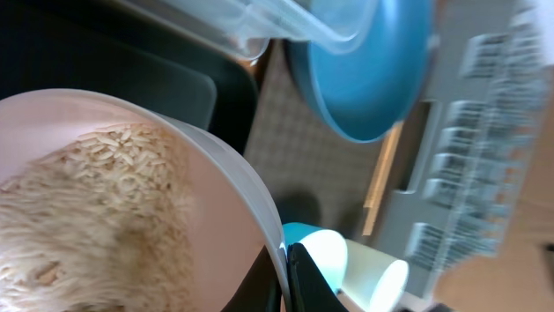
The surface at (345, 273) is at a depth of 356 mm.
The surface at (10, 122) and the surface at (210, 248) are 87 mm apart.
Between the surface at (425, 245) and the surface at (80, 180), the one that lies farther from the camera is the surface at (425, 245).
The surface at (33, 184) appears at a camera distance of 116 mm.
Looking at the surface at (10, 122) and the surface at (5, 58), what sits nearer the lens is the surface at (10, 122).
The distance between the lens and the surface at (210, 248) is 128 mm.
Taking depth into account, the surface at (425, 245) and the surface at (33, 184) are 464 mm apart.
